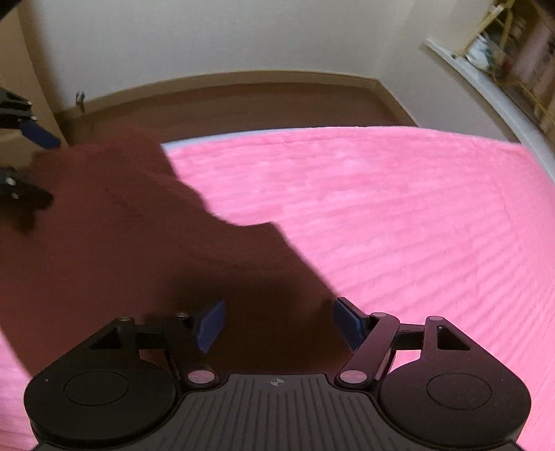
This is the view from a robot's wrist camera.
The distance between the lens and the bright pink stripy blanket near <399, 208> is 21.1 cm.
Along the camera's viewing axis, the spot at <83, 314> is 12.0 cm out.
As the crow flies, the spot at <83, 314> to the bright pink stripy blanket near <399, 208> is 25.6 cm.
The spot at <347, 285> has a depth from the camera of 17.5 cm.
